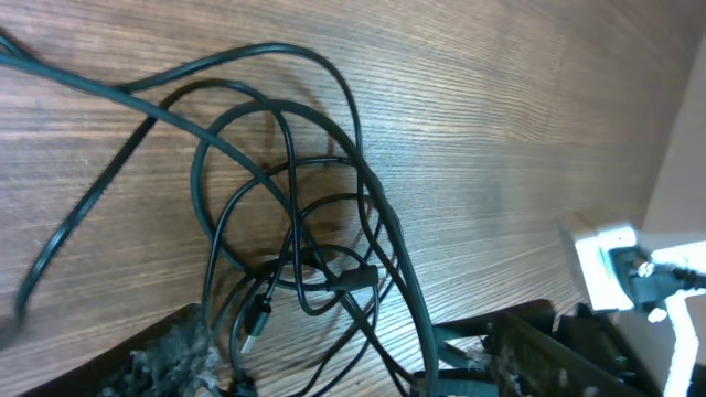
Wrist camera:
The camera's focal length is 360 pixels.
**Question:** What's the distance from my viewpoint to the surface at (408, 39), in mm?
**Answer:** The depth is 214 mm.

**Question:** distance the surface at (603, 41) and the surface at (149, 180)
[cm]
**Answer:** roughly 44.5 cm

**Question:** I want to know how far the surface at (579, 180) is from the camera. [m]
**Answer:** Its depth is about 0.428 m.

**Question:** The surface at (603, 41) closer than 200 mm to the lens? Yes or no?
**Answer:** No

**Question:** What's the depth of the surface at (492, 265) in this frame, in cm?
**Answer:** Roughly 34.8 cm from the viewpoint.

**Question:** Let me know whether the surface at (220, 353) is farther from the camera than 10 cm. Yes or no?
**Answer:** Yes

